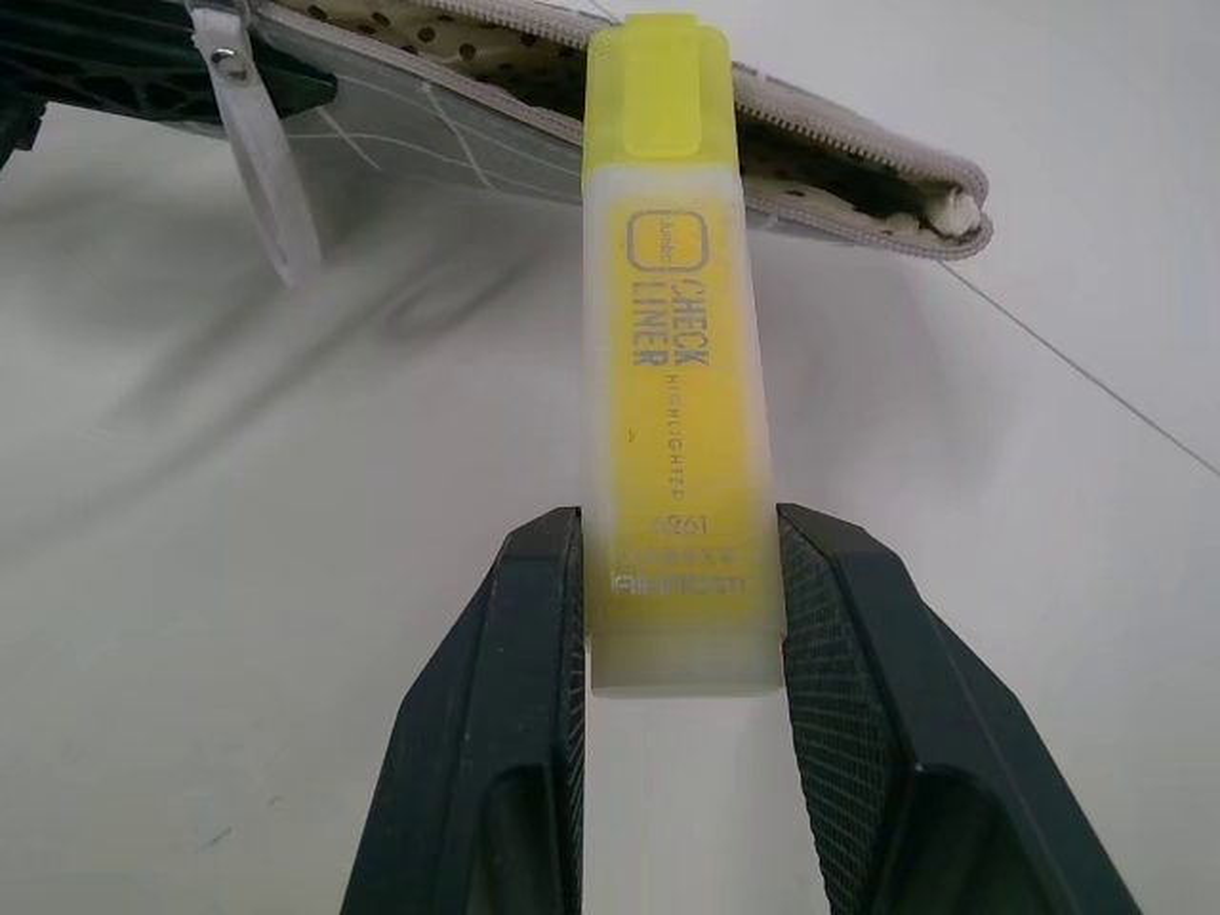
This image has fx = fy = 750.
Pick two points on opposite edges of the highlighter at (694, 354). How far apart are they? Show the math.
Real span ≈ 2.3 cm
Edge pixels: (586, 362), (757, 350)
Apparent span = √((757 - 586)² + (362 - 350)²) = 171 px
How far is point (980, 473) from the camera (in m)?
0.234
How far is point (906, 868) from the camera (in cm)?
6.2
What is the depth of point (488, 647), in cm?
6.8
